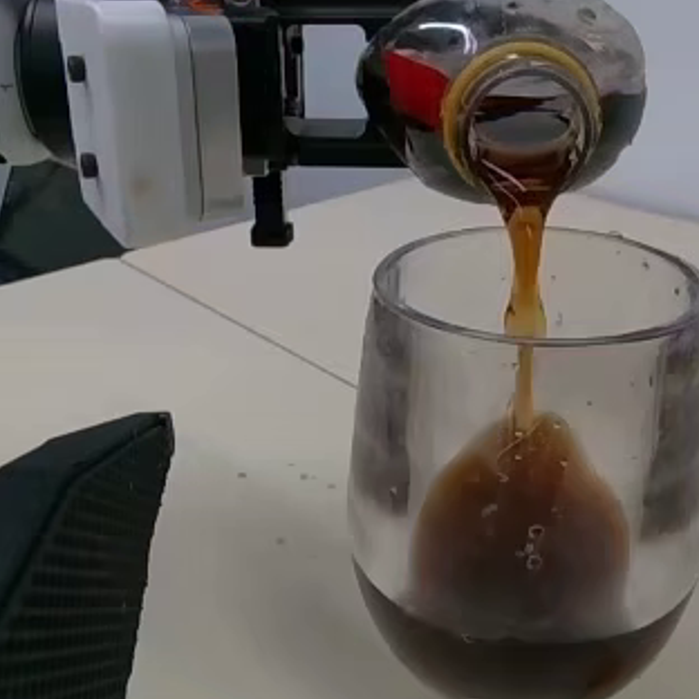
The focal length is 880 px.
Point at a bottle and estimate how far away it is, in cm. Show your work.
Location: (502, 86)
Opposite edges: (406, 165), (612, 10)
Size in pixels = √((612 − 406)² + (165 − 10)²) = 258 px
Real size ≈ 4.9 cm
Depth = focal length × real size / size in pixels = 880 × 4.9 / 258 = 16.7 cm
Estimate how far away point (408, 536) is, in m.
0.165
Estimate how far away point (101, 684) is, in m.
0.076
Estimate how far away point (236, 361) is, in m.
0.495
